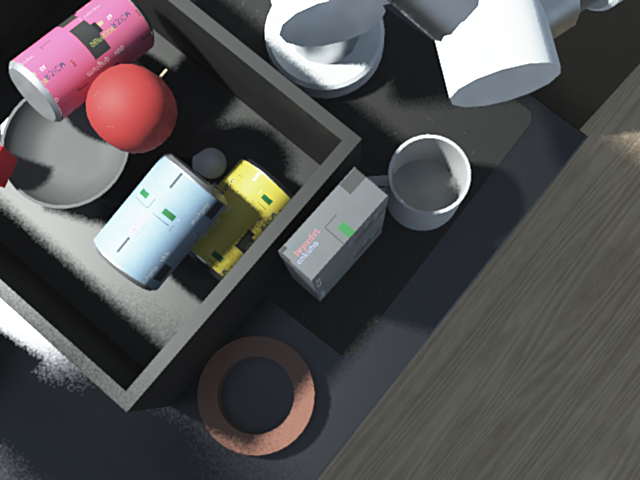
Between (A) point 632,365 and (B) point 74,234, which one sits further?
(A) point 632,365

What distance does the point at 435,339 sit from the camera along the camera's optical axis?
180.9cm

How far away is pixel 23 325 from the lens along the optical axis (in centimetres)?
89.7

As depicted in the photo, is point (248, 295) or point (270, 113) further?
point (270, 113)

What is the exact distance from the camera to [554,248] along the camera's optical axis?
183.1 cm

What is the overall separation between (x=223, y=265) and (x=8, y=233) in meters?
0.25

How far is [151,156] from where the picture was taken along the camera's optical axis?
91.7cm

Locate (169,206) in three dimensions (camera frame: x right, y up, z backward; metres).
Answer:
(-0.133, 0.030, -0.766)

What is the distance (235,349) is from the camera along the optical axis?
0.86m

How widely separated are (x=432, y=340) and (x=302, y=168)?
97.7 centimetres

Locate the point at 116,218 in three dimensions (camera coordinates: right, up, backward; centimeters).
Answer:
(-18.3, 1.9, -78.1)

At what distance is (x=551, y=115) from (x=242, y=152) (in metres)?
0.33

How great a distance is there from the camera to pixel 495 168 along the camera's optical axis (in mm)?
905

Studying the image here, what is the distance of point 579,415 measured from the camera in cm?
177.4

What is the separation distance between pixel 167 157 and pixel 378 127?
24.6 cm

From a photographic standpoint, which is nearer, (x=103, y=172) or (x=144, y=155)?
(x=103, y=172)

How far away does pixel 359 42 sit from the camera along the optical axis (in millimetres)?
896
